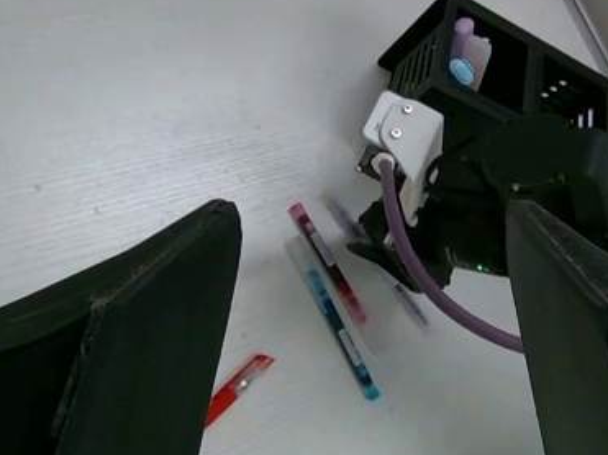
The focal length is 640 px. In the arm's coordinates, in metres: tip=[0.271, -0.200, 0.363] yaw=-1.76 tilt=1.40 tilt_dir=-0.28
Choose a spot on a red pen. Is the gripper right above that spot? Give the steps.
Red pen: at (230, 393)
Where the gripper would land: (131, 386)
Gap right in the image: about 0.065 m
Gap up in the image: about -0.001 m
Image right, in the arm's axes = (cos(yaw), sin(yaw)) = (cos(-1.76), sin(-1.76)) = (-0.188, -0.982)
Image up, in the arm's axes = (-sin(yaw), cos(yaw)) = (0.982, -0.188)
Move = gap right * image right + gap up * image up = 0.065 * (-0.188, -0.982) + (-0.001) * (0.982, -0.188) = (-0.013, -0.064) m
New position = tip + move = (0.271, -0.200) + (-0.013, -0.064) = (0.258, -0.264) m
Length of the move = sqrt((-0.013)^2 + (-0.064)^2) = 0.065 m
Lined up (within 0.02 m)? 0.065 >= 0.02, so no
